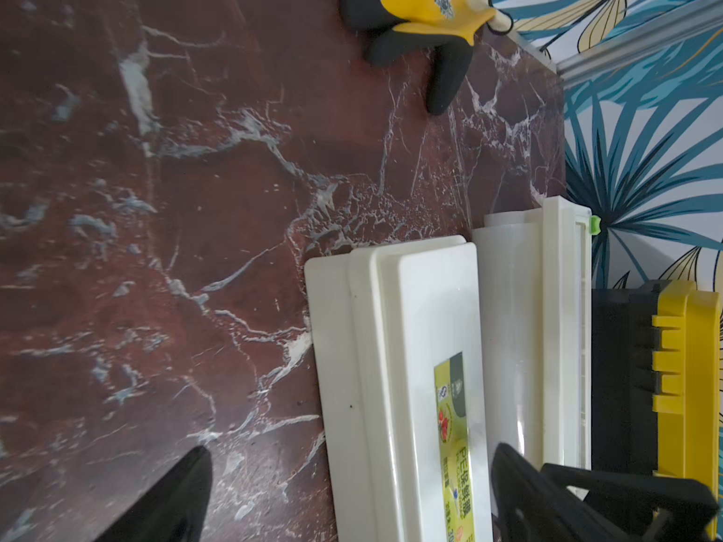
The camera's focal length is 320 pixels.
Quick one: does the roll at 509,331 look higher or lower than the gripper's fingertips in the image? The roll at 509,331 is higher in the image.
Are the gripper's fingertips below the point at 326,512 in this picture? No.
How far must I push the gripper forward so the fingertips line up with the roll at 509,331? Counting only the direction the gripper points, the roll at 509,331 is ahead of the jaw tips by 0.209 metres.
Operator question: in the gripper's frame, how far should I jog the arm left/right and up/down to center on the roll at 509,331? The alignment correction needed for the roll at 509,331 in the end effector's frame is 0.167 metres to the right and 0.106 metres down.
